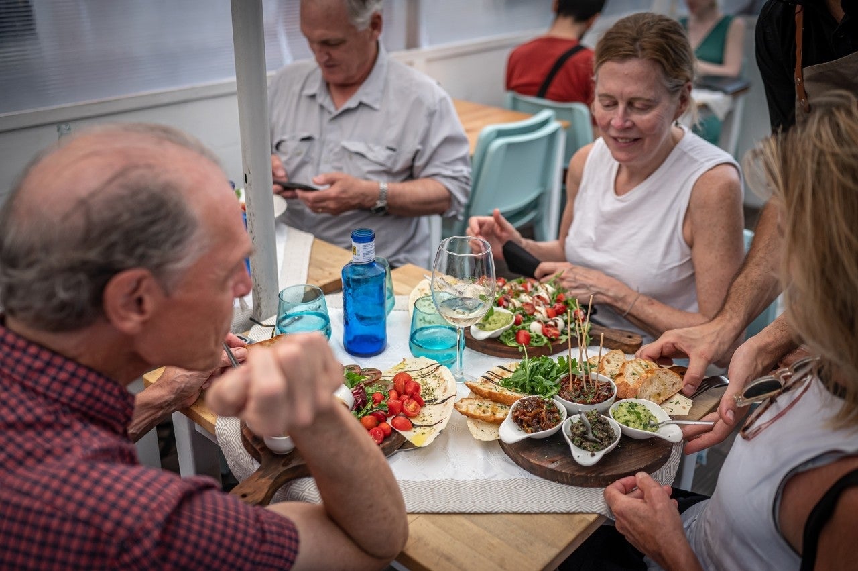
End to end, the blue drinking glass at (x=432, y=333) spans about 11 centimetres.
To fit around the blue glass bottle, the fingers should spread 6 centimetres.
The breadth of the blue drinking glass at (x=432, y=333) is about 7 centimetres.
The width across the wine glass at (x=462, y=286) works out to 9 centimetres.
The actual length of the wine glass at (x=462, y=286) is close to 21 centimetres.
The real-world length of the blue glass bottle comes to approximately 20 centimetres.
